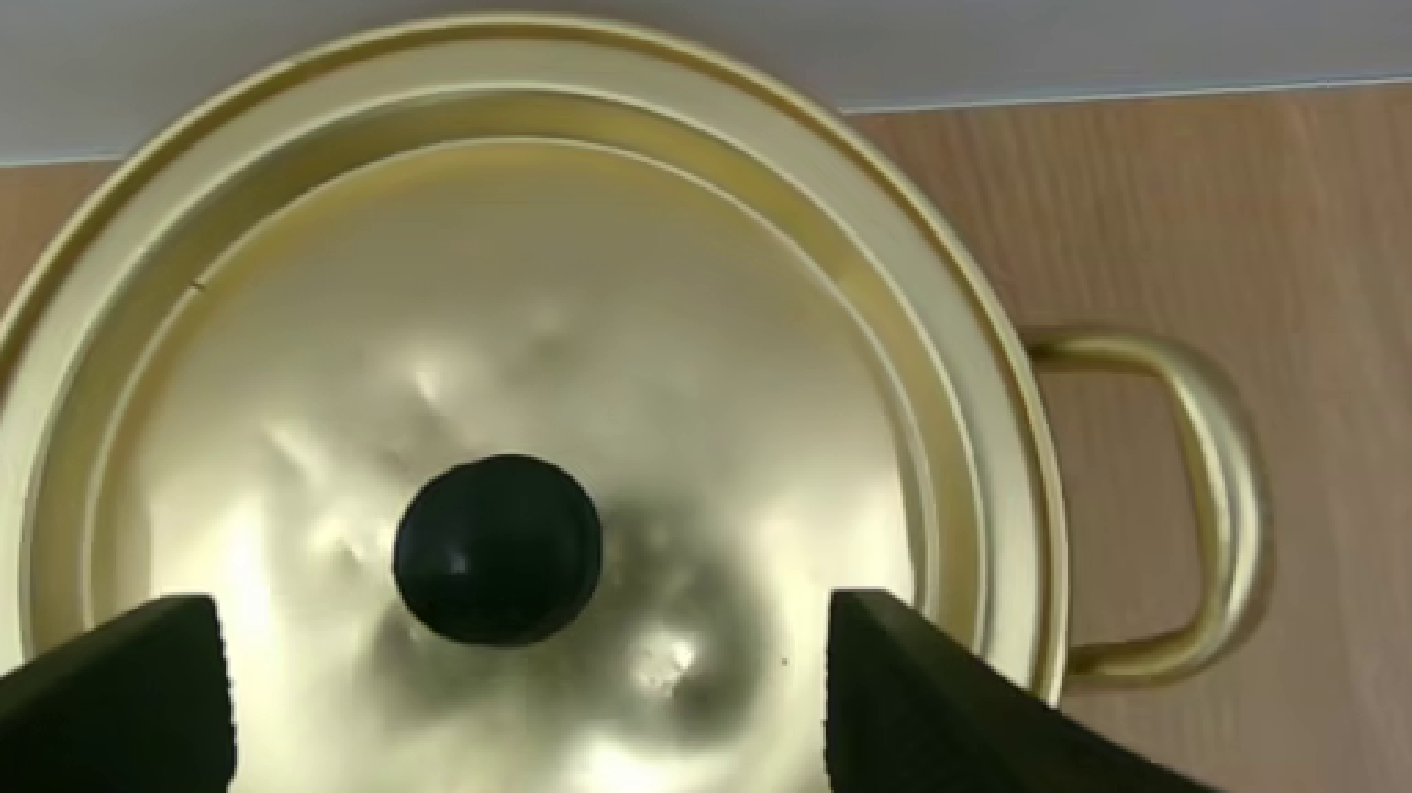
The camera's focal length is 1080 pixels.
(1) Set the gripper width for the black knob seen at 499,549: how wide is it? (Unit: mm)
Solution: Roughly 30 mm
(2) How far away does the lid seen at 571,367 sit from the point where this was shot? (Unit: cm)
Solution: Roughly 16.7 cm
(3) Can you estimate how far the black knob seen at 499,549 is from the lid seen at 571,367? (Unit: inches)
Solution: Roughly 1.4 in
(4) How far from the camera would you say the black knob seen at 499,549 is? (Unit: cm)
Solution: Roughly 14.3 cm
